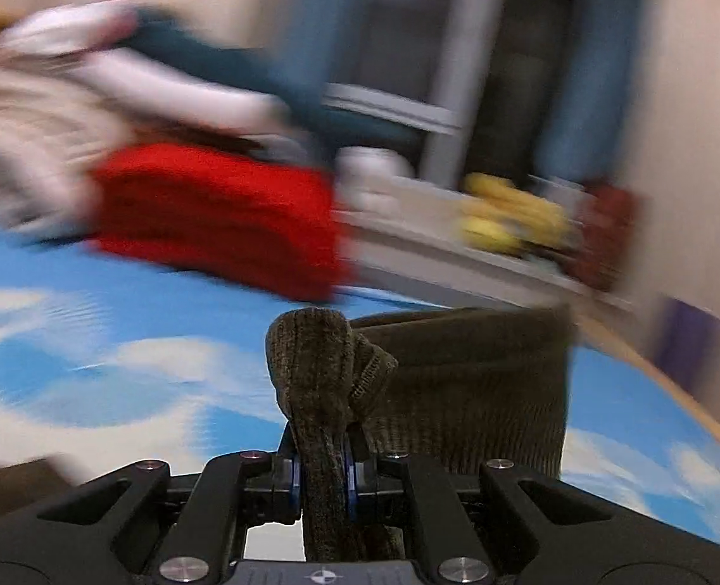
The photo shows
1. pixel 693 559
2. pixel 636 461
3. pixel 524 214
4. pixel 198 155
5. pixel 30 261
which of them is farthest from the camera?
pixel 524 214

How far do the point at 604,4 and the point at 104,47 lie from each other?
2114 mm

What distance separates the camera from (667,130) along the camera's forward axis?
1.339m

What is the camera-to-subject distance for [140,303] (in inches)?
28.64

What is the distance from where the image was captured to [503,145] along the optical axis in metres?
2.196

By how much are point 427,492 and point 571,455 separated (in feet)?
2.109

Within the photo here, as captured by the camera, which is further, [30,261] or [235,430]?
[30,261]

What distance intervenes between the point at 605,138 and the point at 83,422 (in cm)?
216.5

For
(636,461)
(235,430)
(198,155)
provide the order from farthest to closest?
1. (198,155)
2. (636,461)
3. (235,430)

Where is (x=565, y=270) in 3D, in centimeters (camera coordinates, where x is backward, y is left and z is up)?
(-155.2, -72.0, 8.3)

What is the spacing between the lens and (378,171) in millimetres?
1464

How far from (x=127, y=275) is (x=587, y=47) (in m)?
2.163

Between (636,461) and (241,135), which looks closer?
(636,461)

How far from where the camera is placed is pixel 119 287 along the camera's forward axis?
75.8 centimetres

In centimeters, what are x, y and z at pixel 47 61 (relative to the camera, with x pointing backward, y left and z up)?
(-87.4, 74.4, 58.2)

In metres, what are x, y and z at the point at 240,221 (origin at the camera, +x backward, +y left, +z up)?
(-0.894, 0.230, 0.140)

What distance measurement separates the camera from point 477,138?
2.203 m

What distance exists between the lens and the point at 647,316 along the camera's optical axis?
1.404 meters

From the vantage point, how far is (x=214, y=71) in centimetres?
103.4

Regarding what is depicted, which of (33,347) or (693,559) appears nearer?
(693,559)

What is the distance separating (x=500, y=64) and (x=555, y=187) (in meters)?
0.736

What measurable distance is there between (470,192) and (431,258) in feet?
3.161

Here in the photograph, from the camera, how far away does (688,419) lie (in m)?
0.822
